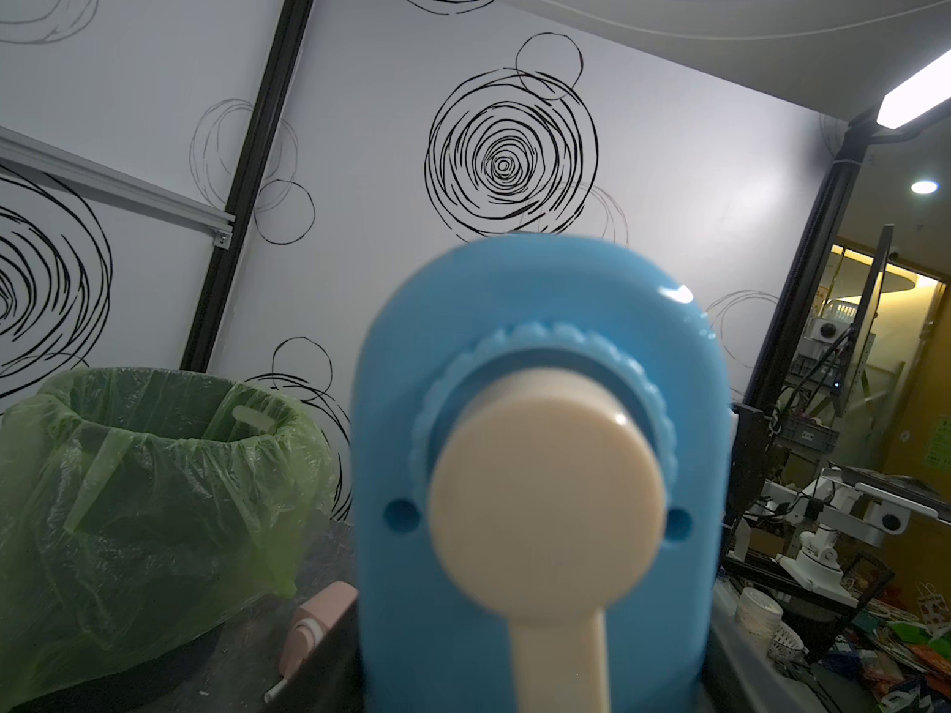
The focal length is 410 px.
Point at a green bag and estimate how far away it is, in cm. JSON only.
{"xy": [134, 507], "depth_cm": 29.9}
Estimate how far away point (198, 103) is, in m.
0.652
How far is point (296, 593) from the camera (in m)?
0.542
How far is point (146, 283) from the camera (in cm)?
66.4
